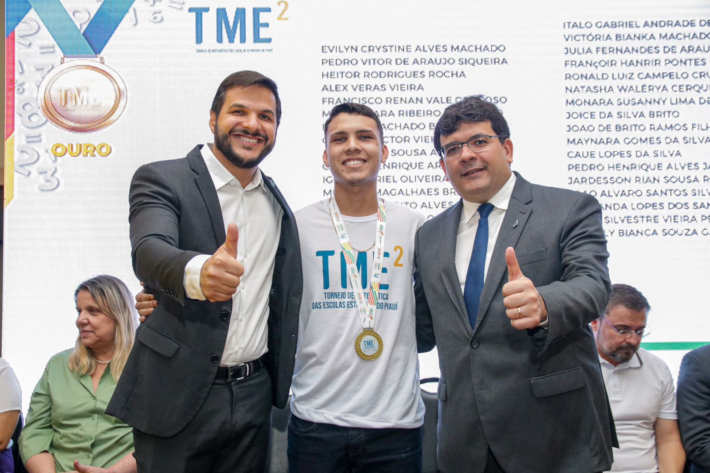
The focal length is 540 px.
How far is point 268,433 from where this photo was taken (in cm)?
204

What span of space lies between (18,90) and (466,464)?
11.3ft

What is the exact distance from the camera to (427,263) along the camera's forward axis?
2.09 metres

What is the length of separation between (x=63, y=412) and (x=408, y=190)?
2.33 m

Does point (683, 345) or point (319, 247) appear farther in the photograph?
point (683, 345)

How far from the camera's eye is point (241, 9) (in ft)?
11.3

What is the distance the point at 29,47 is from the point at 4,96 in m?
0.38

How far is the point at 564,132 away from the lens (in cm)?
338

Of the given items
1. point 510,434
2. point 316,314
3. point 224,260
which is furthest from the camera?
point 316,314

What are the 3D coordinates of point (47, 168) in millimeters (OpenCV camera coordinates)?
(-1948, -429, 3393)

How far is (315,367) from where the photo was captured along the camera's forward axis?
7.22 feet

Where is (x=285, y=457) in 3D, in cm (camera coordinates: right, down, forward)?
(-42, 134, 325)

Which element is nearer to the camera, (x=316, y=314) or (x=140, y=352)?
(x=140, y=352)

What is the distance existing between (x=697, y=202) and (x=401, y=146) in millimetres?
1879

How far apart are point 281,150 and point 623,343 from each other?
90.3 inches

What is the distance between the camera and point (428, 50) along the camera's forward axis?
135 inches

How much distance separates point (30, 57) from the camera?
3418 millimetres

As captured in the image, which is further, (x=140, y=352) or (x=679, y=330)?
(x=679, y=330)

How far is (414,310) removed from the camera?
2.29m

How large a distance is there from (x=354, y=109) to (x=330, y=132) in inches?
6.0

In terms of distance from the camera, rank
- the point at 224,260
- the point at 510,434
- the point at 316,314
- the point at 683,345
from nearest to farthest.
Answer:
1. the point at 224,260
2. the point at 510,434
3. the point at 316,314
4. the point at 683,345

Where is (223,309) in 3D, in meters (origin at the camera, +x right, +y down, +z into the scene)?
(-0.45, 0.25, 1.85)

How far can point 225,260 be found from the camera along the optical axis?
1.43 metres
